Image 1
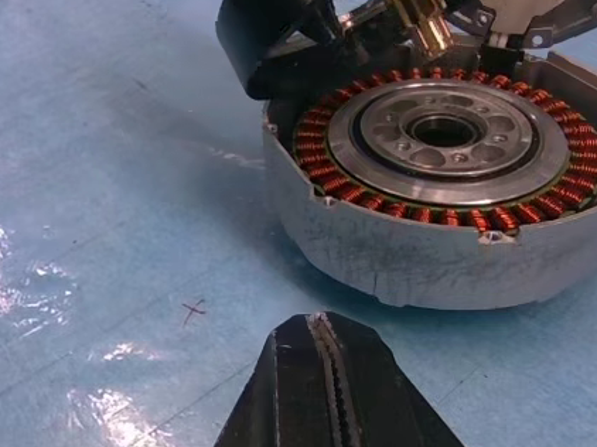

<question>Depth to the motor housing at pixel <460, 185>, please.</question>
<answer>13.9 centimeters</answer>
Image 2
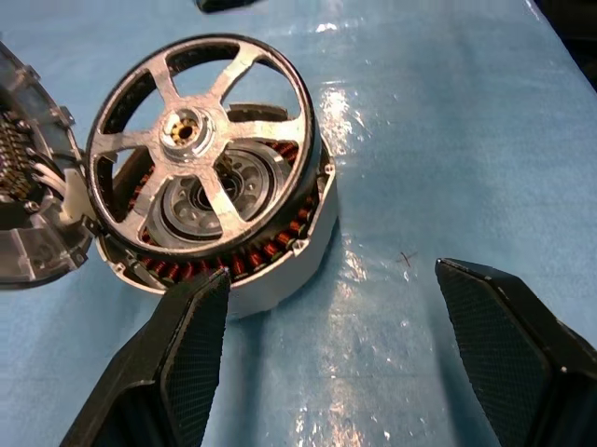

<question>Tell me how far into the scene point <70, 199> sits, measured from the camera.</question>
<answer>12.5 centimeters</answer>
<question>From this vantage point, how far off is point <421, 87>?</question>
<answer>20.3 centimeters</answer>
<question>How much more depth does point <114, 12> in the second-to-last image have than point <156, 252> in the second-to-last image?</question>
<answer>14.2 centimeters</answer>
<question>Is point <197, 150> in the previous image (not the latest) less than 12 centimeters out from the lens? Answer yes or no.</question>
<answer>no</answer>
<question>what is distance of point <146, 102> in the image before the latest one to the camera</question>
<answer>23.4 centimeters</answer>
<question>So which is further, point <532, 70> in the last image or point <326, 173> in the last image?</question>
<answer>point <532, 70> in the last image</answer>
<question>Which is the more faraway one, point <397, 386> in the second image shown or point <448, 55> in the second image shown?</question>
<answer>point <448, 55> in the second image shown</answer>
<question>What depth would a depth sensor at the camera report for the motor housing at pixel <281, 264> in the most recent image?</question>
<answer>11.7 centimeters</answer>
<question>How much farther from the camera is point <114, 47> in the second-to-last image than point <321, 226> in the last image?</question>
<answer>14.7 centimeters</answer>
